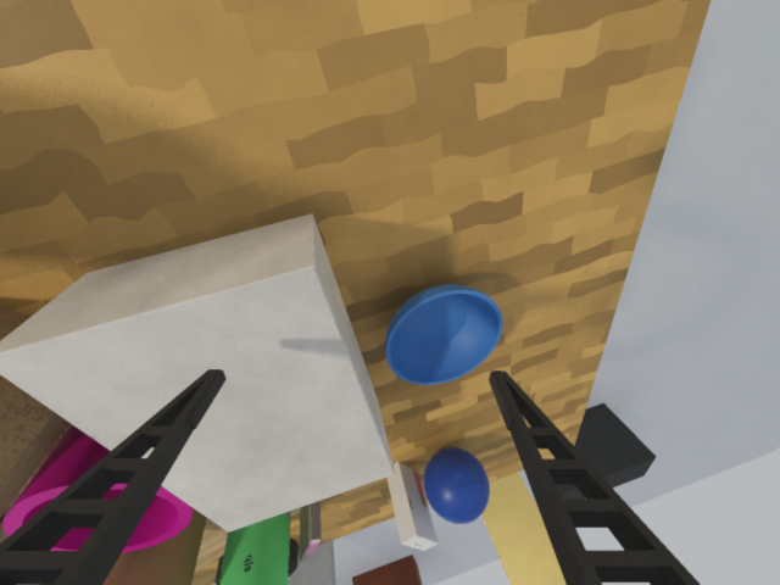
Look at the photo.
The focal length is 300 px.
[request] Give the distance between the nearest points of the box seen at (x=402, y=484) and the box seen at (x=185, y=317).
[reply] 4.4 inches.
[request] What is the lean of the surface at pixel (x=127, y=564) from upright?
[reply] 1 deg.
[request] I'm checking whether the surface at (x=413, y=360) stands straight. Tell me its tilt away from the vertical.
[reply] 36 deg.
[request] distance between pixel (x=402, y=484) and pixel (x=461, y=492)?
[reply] 2.4 inches.
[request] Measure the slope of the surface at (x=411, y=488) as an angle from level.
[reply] 89 deg.
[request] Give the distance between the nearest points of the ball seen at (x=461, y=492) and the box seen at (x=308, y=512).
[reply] 4.1 inches.
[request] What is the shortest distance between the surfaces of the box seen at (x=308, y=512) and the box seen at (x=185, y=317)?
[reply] 3.1 inches.
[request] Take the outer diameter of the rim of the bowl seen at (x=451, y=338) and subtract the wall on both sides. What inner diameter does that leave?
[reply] 3.0 inches.
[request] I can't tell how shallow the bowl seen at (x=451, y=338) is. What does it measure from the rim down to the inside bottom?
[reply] 0.9 inches.
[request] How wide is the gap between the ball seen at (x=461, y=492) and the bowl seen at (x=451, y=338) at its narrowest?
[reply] 5.1 inches.
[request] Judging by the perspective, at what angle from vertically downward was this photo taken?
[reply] 35 deg.
